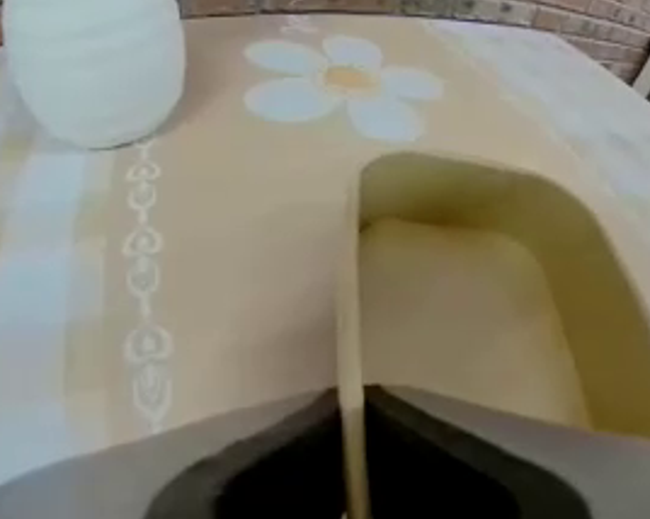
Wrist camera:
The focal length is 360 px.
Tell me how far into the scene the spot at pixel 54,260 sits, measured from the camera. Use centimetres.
Approximately 15.5 centimetres.
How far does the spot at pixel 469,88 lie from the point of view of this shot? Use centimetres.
Approximately 30.4 centimetres.
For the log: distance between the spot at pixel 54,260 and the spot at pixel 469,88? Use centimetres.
Approximately 34.4 centimetres.
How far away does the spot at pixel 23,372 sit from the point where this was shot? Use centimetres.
Approximately 12.4 centimetres.
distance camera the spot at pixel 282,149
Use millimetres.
Approximately 219 millimetres.
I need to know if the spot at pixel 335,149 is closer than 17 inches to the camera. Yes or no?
Yes.
